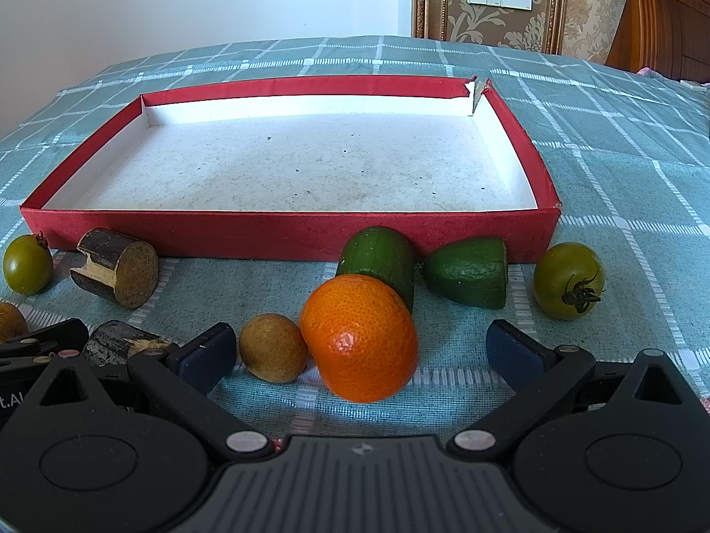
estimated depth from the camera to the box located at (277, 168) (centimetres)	25.7
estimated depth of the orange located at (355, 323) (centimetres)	11.6
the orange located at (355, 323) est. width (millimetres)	34
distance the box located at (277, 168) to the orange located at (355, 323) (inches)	6.6
